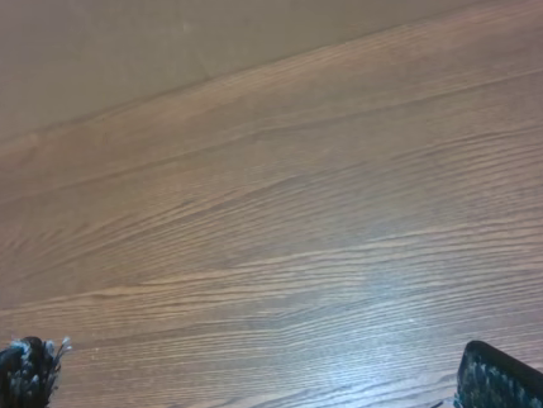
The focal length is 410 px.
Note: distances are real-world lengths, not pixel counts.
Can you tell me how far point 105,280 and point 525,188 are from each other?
1.877ft

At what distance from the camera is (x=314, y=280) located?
0.510 metres

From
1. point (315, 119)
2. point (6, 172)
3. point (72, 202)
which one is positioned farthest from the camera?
point (6, 172)

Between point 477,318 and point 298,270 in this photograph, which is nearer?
point 477,318

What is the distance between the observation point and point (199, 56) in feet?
2.337

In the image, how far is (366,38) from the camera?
2.290 feet

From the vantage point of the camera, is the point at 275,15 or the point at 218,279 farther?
the point at 275,15

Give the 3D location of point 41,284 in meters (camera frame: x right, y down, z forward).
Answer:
(-0.356, 0.124, 0.620)

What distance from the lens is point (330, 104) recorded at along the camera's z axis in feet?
2.122

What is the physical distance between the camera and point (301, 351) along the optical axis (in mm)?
472

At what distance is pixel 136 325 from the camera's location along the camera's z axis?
0.544m

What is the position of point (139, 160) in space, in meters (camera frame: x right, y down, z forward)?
(-0.226, -0.075, 0.698)

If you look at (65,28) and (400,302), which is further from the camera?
(65,28)

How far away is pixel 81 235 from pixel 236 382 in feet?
1.158

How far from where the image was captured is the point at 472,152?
0.541 metres

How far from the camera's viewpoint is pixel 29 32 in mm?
647

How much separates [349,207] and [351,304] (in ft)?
0.431

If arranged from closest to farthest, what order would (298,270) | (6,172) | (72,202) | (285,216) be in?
(298,270), (285,216), (72,202), (6,172)

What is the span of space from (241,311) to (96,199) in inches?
13.12

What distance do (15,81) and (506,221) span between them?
808mm

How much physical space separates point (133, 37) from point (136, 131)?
158 mm

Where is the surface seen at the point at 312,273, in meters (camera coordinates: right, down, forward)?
(0.050, 0.087, 0.516)

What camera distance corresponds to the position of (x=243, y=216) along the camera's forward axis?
0.585 meters
